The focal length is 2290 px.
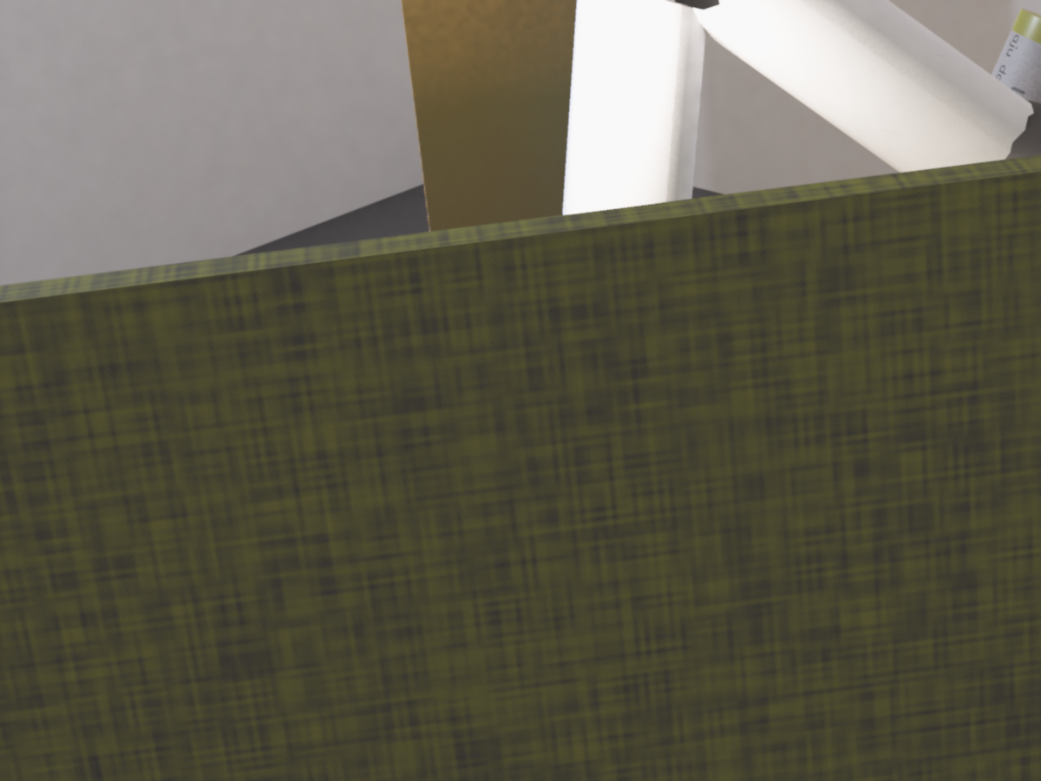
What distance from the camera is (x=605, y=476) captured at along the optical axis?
0.981 metres

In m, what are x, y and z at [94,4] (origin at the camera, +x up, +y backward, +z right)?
(0.716, -4.263, -0.792)

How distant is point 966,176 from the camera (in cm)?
94.6

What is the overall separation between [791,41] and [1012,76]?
11.72 inches

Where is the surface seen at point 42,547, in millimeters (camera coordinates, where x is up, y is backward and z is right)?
(-66, -970, -202)

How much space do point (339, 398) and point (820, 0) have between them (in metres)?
0.476

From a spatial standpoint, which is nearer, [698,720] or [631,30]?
[698,720]

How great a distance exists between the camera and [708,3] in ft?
4.247

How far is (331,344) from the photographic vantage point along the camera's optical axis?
0.945 meters

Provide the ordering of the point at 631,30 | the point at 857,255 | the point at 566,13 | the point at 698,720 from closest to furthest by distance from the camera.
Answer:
the point at 857,255, the point at 698,720, the point at 631,30, the point at 566,13

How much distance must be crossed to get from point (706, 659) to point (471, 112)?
6.291ft

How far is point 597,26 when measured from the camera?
1312 millimetres

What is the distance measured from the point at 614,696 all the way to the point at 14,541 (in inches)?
10.70

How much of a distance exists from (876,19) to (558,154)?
1.612 m

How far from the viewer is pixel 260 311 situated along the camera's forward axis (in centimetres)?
93.7

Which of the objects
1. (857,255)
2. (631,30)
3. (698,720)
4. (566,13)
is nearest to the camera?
(857,255)

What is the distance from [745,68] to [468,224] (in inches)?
66.43

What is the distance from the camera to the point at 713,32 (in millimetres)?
1320

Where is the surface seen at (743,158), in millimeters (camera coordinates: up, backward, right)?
(463, -4580, 444)

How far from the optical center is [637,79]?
131.1cm

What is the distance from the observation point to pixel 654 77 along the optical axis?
4.300ft

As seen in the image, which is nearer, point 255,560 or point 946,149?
point 255,560
